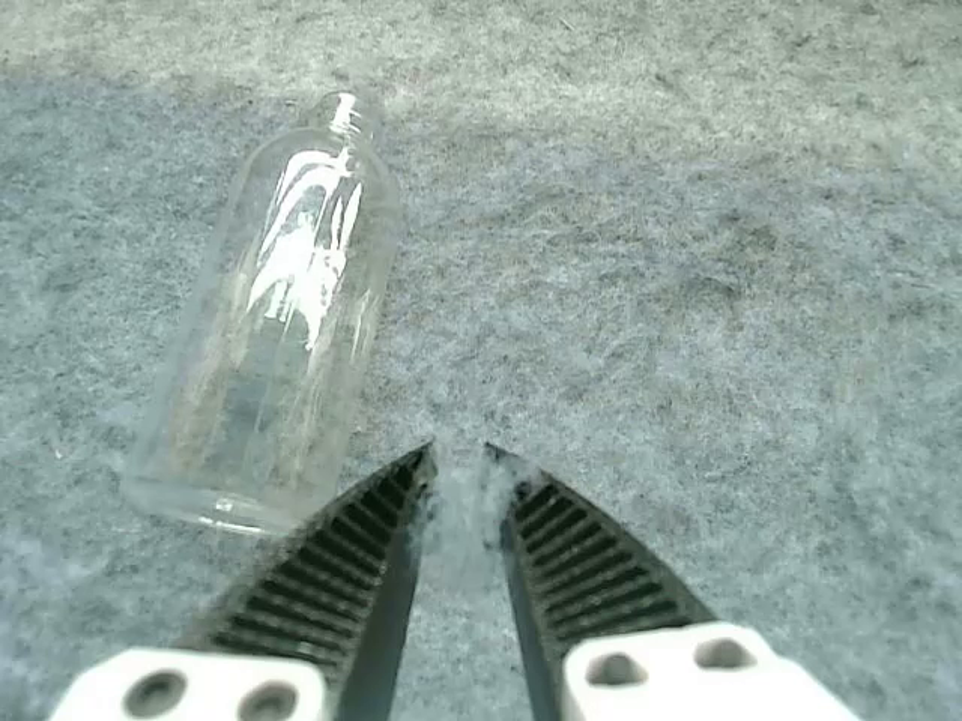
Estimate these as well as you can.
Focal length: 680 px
What's the minimum gripper opening that fits around the bottle at pixel (242,443)? Round it. Roughly 0.05 metres.
